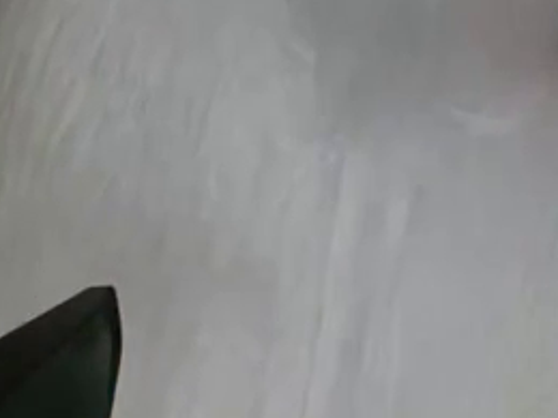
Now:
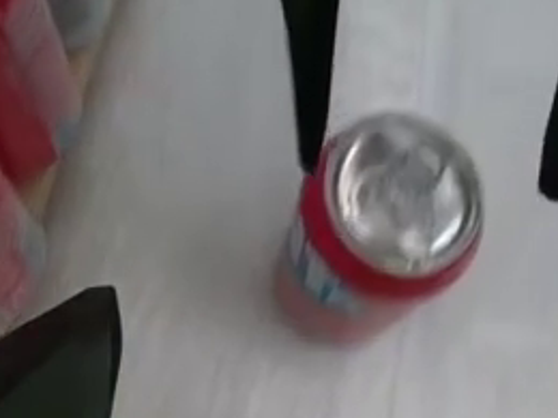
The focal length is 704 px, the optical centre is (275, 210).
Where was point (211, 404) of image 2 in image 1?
[139, 220]
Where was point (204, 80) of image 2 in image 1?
out of view
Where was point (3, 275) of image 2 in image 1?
out of view
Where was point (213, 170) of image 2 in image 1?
out of view
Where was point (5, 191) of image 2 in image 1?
out of view
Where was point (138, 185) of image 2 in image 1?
out of view
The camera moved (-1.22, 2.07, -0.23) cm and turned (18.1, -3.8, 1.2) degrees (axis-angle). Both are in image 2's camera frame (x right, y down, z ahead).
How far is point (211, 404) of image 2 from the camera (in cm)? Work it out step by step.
In image 1: (139, 220)
Lens distortion: small
Corrected for the turn = (139, 220) rotated by (-18.1, 3.8, -1.2) degrees = (184, 452)
Shift in y = 452 - 404 = 48 px
Pixels from centre = 452 - 210 = 242 px
Depth = (focal length × move down - pixels from centre × move ahead) / shift = (704 × 2.07 - 242 × (-0.23)) / 48 = (1457.28 - (-55.66)) / 48 = 1512.94 / 48 = 31.5 cm
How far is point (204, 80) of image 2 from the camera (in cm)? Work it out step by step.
In image 1: out of view, so can't triangulate
Estimated depth ≈ 37.6 cm
